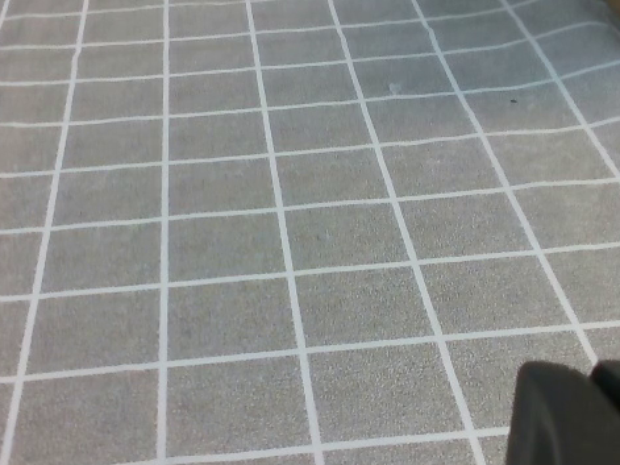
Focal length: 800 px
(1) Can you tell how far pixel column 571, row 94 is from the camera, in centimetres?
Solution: 40.8 cm.
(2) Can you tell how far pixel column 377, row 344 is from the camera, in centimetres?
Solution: 28.8 cm.
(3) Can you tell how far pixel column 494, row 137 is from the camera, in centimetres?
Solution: 38.4 cm.
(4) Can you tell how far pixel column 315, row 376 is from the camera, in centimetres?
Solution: 27.8 cm.
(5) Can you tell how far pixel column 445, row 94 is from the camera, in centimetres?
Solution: 41.4 cm.
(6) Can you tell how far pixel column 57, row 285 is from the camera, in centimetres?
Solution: 31.6 cm.
